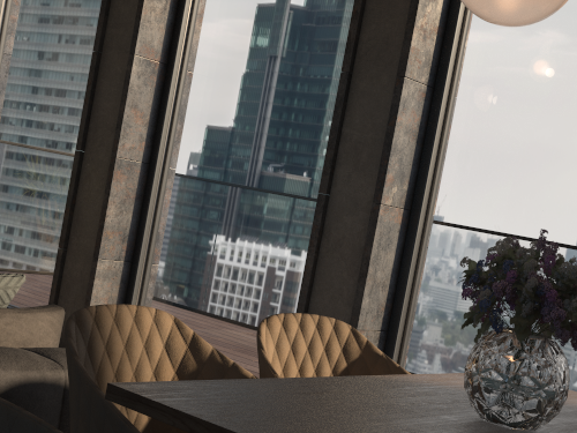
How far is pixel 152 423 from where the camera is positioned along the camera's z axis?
2.38m

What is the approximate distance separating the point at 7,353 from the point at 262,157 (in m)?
3.05

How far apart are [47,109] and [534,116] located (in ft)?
11.8

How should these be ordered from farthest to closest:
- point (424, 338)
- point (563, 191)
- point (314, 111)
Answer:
point (314, 111)
point (424, 338)
point (563, 191)

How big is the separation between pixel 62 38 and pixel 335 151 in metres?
2.74

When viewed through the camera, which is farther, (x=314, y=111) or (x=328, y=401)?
(x=314, y=111)

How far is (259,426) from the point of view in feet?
5.41

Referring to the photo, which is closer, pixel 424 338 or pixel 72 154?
pixel 424 338

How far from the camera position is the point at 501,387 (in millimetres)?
1979

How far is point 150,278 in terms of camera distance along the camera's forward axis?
6.13m

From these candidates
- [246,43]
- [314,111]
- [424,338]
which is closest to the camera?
[424,338]

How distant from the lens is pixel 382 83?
15.9ft

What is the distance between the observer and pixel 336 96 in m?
4.99

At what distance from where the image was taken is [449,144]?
490 centimetres

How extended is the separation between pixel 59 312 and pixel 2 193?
428cm

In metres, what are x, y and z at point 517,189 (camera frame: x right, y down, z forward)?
(1.05, -0.12, 4.63)

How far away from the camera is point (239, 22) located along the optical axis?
232 inches

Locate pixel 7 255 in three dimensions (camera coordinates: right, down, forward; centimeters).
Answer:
(-191, 27, 706)

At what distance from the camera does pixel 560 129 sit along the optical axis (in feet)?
14.9

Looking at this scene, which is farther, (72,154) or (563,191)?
(72,154)

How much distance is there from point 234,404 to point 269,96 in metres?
4.01

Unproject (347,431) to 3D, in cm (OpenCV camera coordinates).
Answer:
(10, 37, 173)

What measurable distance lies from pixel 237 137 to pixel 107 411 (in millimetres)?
3919
